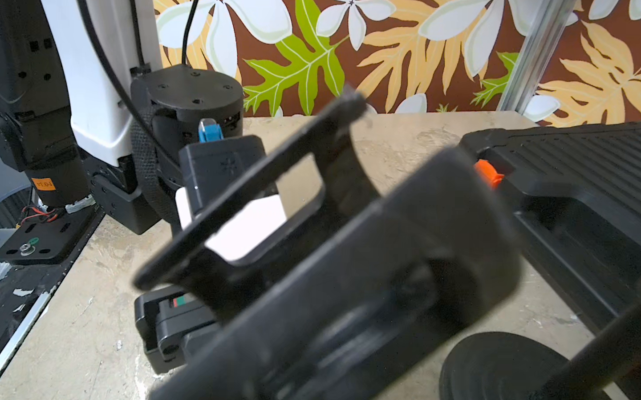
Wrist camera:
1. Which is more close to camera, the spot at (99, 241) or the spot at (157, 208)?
That's the spot at (157, 208).
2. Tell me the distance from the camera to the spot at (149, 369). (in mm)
Somewhere near 220 mm.
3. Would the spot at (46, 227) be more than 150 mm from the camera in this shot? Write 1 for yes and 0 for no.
1
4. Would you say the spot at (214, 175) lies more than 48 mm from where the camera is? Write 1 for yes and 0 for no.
1
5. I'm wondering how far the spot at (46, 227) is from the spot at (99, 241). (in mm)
That's roughly 64 mm.
